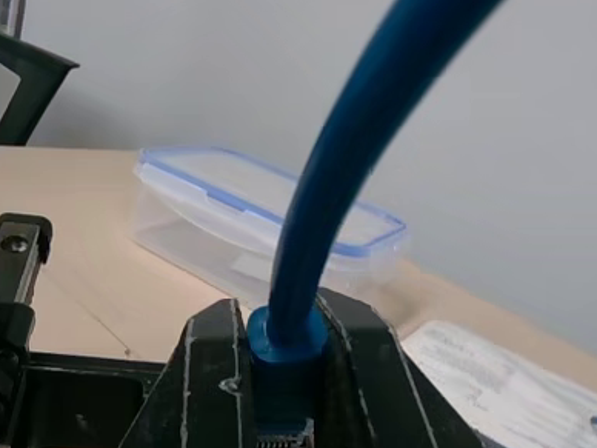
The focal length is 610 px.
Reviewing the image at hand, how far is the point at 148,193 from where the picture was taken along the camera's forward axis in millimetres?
467

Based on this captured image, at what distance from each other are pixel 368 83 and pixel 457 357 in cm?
41.8

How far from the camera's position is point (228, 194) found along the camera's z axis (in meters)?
0.439

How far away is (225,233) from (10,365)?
331 millimetres

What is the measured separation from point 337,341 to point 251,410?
0.016 m

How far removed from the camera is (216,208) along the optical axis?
438 millimetres

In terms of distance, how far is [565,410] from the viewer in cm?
42.5

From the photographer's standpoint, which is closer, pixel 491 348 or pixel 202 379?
pixel 202 379

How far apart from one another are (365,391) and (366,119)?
30mm

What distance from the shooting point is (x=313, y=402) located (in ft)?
0.268

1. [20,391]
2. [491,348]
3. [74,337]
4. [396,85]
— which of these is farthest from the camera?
[491,348]

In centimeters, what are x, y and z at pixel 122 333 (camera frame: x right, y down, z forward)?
(-10.5, 6.5, 35.0)

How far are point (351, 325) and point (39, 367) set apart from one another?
0.215 ft

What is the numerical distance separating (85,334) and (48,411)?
23.2 cm

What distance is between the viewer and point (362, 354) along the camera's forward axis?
0.074 meters

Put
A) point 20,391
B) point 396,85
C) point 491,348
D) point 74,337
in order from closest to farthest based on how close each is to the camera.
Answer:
point 396,85 → point 20,391 → point 74,337 → point 491,348

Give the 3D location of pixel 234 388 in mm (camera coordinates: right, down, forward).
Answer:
(-7, 19, 68)

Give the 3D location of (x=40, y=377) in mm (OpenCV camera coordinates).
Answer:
(-49, 30, 110)

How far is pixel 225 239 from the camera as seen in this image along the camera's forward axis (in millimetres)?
430

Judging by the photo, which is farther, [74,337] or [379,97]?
[74,337]

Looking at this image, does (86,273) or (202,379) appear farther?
(86,273)

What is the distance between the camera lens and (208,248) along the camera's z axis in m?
0.447

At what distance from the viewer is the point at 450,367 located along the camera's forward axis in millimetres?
428
